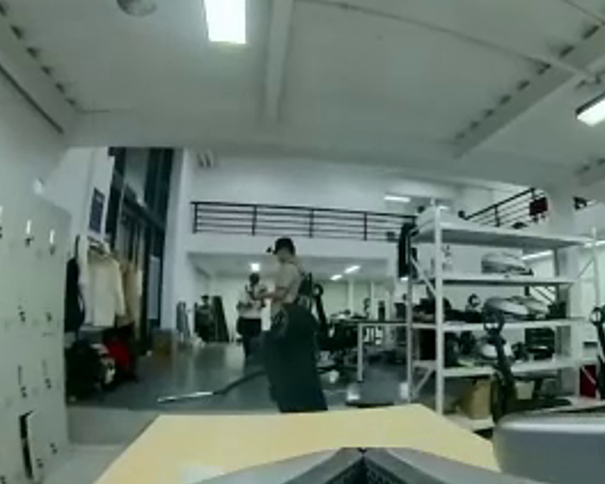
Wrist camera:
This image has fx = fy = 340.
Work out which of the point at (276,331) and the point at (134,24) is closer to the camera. the point at (276,331)
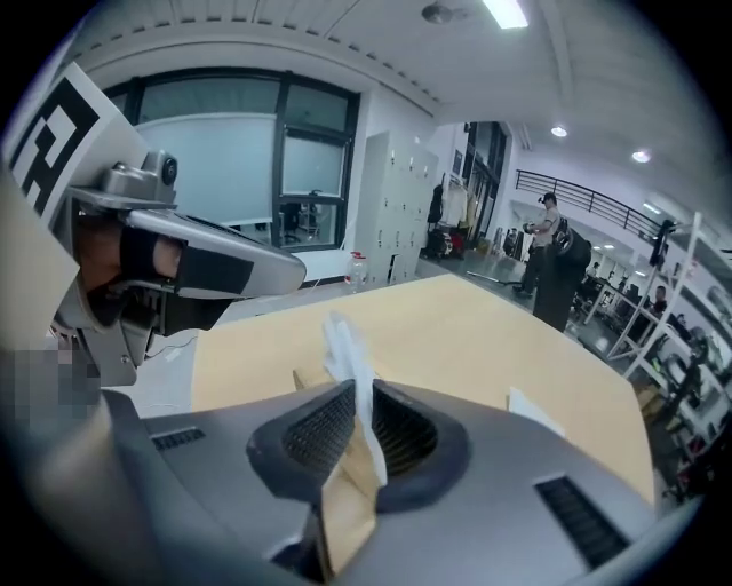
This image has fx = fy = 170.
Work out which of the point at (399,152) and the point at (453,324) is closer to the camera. the point at (453,324)
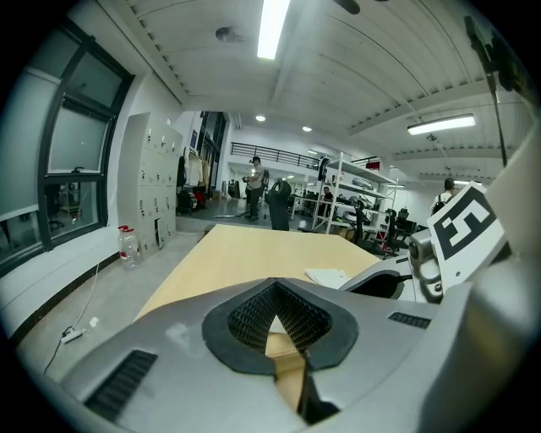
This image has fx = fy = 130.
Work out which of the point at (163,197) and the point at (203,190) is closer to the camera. the point at (163,197)
